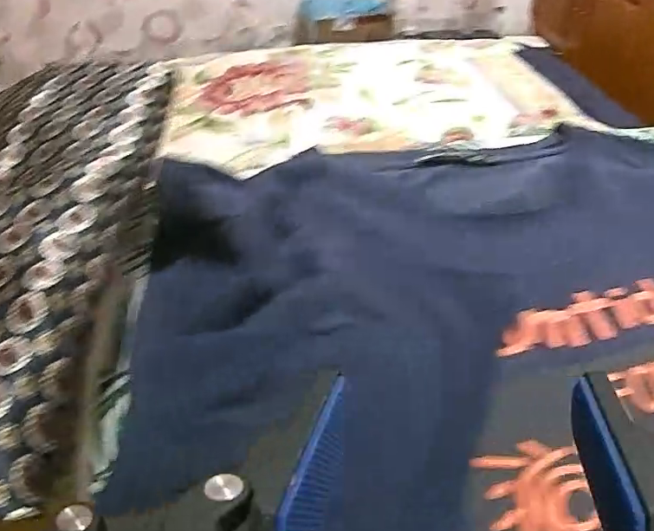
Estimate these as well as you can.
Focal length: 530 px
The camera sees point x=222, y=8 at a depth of 1856 mm.
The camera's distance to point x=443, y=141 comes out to 948 mm.
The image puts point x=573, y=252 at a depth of 279 mm.
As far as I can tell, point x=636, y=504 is 61 mm from the camera.
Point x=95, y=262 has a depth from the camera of 212 mm.
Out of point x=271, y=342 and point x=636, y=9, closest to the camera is point x=271, y=342.
